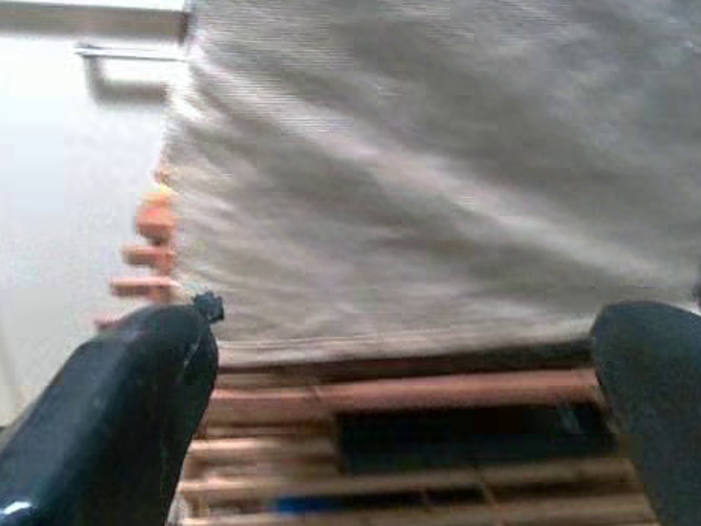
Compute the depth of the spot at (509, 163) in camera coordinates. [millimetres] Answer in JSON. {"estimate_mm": 295}
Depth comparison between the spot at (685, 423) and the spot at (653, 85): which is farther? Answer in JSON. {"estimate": "spot at (653, 85)"}
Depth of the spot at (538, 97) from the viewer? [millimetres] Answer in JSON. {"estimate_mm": 281}
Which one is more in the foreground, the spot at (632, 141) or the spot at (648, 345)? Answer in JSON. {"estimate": "spot at (648, 345)"}
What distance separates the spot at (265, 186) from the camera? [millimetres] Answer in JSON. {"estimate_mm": 295}
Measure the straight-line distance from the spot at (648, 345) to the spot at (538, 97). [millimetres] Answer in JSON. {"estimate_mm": 220}
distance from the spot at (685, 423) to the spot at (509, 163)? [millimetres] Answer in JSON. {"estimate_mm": 232}
